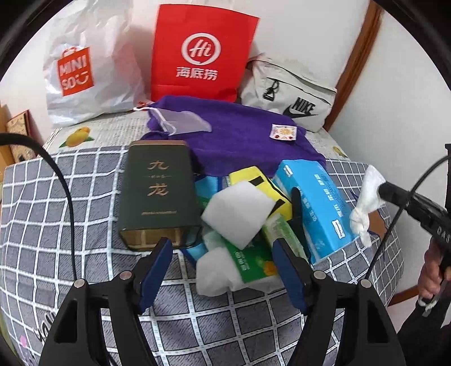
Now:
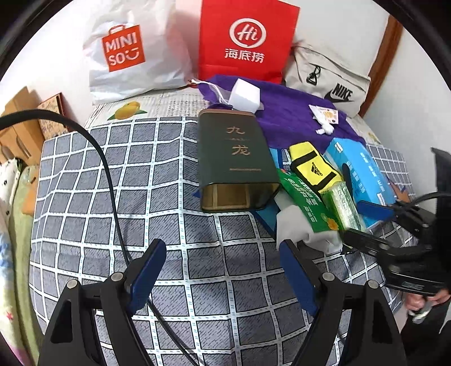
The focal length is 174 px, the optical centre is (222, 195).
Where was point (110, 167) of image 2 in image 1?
[55, 200]
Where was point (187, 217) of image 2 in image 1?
[115, 256]
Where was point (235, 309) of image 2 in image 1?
[163, 348]
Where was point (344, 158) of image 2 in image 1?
[294, 182]
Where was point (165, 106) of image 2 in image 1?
[112, 132]
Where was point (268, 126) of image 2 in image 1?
[204, 153]
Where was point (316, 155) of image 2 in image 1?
[262, 181]
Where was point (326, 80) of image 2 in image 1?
[285, 95]
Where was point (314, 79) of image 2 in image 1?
[272, 95]
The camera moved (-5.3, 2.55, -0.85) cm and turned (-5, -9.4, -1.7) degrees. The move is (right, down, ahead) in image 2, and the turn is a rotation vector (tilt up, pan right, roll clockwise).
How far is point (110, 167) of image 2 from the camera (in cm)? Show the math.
Match in image 1: (55, 200)
Lens distortion: too large to triangulate
Estimated depth ≈ 21.2 cm
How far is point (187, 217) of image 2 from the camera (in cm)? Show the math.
Match in image 1: (115, 256)
Lens distortion: too large to triangulate
Estimated depth ≈ 18.5 cm
